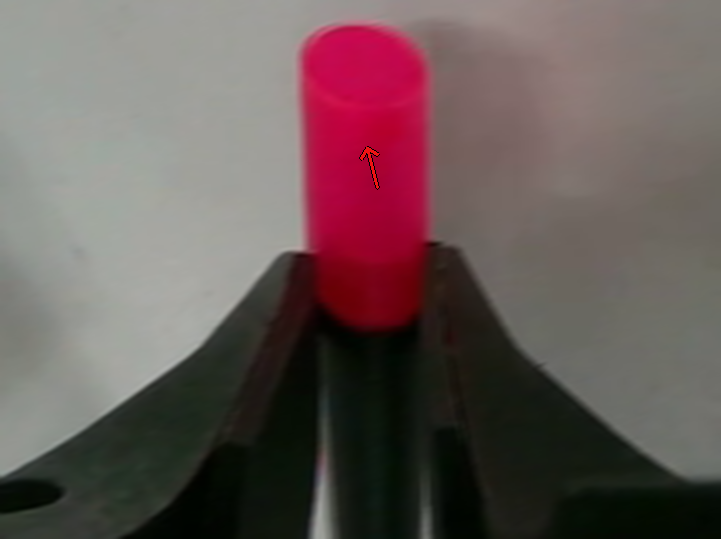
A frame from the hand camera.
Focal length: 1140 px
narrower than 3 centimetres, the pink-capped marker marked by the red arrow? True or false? True.
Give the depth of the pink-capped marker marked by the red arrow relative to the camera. 13.5 centimetres.
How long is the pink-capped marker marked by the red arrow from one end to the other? 3.9 centimetres.
